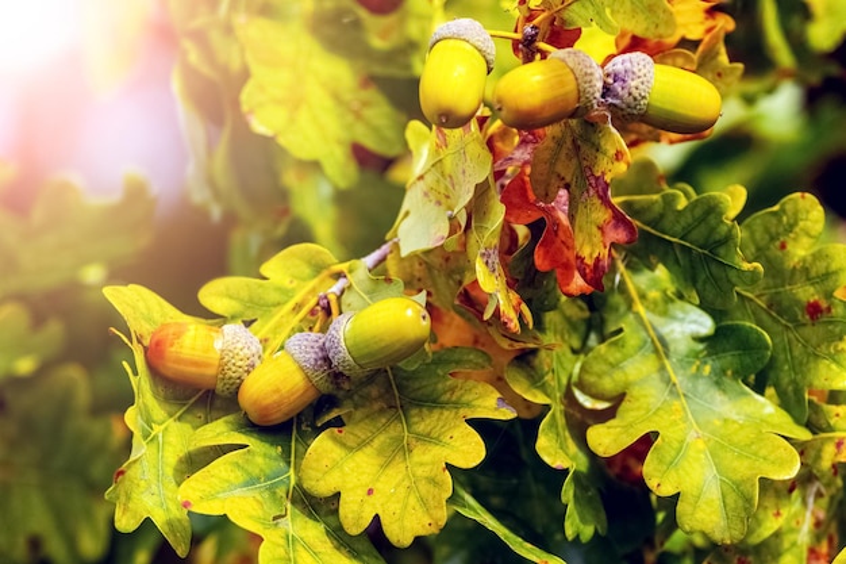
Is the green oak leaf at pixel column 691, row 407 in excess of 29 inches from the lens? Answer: nope
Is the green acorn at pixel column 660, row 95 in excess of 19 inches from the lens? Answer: nope
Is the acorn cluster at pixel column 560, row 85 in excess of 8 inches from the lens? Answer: yep
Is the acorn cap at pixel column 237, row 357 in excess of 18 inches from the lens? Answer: nope
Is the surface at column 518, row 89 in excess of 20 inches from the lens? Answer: nope
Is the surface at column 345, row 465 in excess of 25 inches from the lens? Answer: nope
